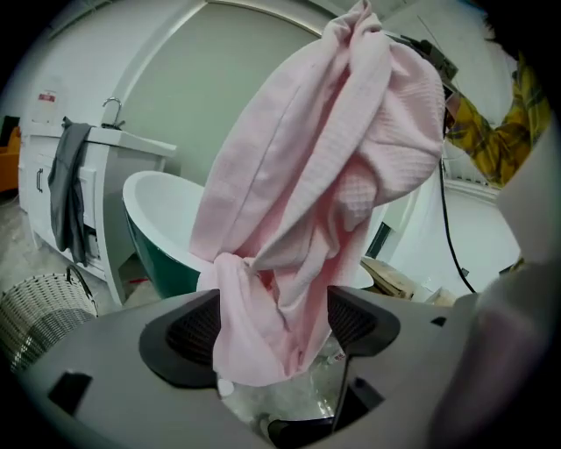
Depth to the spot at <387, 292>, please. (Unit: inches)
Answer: About 25.2 in
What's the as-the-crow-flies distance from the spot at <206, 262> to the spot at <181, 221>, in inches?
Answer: About 19.0 in
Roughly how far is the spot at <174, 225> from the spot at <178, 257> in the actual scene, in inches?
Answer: About 17.0 in
